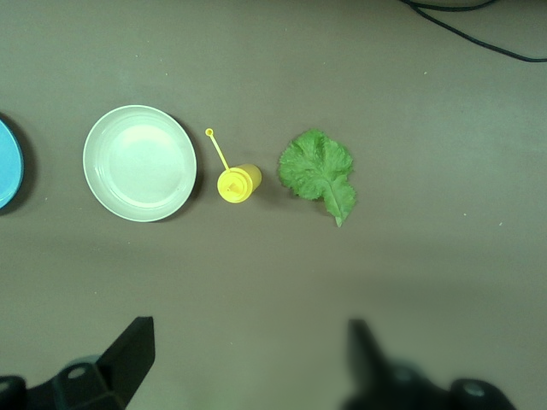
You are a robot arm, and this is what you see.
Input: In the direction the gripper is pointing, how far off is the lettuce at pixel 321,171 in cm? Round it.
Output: 41
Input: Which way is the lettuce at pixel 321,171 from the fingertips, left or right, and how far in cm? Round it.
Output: 9 right
